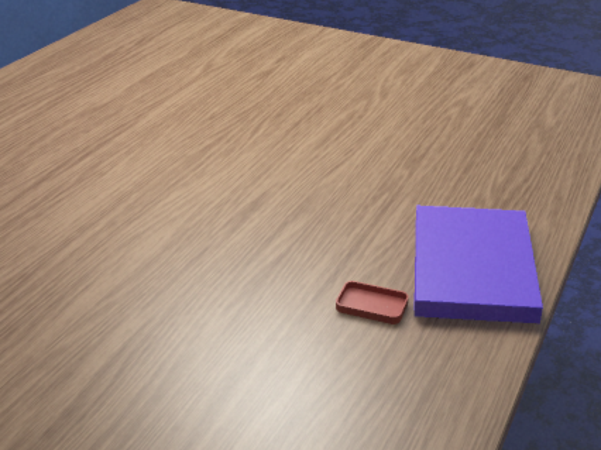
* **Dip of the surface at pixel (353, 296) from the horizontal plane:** 2°
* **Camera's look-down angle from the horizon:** 34°
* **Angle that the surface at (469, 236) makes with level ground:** 0°
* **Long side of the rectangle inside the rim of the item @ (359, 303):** 3 inches
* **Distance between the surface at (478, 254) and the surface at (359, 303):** 6 inches
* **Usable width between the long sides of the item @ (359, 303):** 2 inches
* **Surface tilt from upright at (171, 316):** 90°
